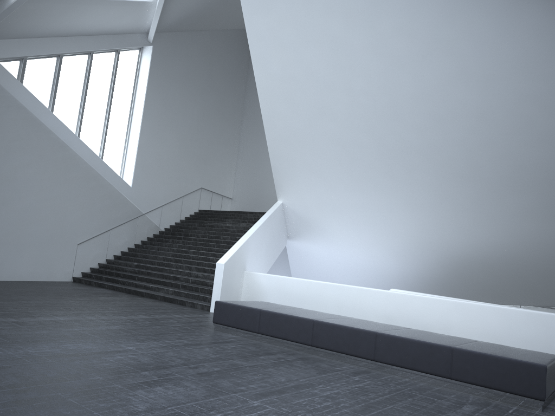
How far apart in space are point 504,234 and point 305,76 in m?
6.50

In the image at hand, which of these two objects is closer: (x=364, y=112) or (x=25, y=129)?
(x=364, y=112)

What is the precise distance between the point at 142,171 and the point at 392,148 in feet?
36.0

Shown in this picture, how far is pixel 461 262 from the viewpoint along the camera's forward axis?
45.2ft

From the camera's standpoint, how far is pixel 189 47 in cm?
2204

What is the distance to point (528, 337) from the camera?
9414 mm

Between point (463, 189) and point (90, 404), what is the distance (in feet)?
33.1

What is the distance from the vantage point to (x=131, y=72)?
19388mm

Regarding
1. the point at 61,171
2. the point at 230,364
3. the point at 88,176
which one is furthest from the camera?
the point at 88,176

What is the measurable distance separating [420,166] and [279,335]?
20.5 ft

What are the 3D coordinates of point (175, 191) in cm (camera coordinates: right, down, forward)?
(-461, -75, 2171)

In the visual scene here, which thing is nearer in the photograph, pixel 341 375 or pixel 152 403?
pixel 152 403

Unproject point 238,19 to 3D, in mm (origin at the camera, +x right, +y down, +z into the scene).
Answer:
(-1967, -9585, 24391)

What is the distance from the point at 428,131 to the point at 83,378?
918 cm

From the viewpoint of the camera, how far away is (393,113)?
1169cm

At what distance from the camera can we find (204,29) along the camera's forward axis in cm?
2285

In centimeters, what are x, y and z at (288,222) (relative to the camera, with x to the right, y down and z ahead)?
(42, 59, 1888)

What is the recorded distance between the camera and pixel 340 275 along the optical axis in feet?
62.5

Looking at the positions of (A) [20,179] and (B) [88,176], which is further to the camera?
(B) [88,176]

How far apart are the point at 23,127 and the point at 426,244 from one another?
12441 millimetres

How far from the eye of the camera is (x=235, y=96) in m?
26.5

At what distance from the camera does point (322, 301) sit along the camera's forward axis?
486 inches

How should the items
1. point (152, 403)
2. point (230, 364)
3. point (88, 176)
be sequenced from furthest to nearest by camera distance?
point (88, 176) > point (230, 364) > point (152, 403)
